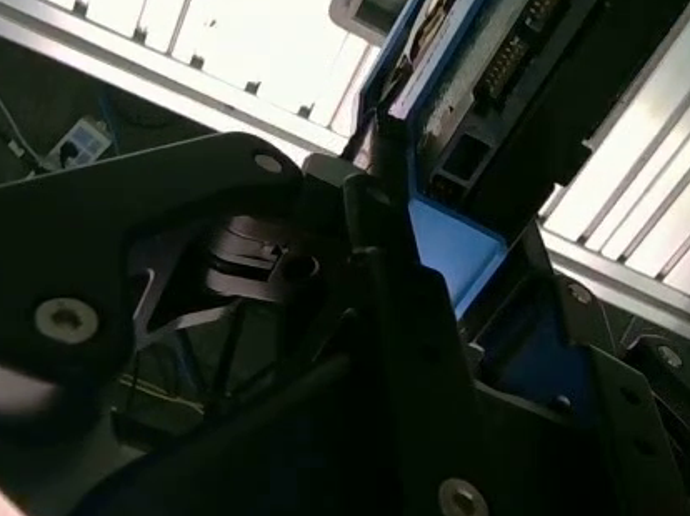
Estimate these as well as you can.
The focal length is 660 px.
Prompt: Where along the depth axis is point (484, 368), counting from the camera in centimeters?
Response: 13.2 cm

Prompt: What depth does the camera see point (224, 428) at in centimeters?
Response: 7.4 cm

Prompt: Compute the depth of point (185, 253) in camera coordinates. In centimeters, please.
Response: 10.4 cm

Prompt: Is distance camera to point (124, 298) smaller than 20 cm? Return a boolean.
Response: true

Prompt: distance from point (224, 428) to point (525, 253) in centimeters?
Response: 8.2 cm

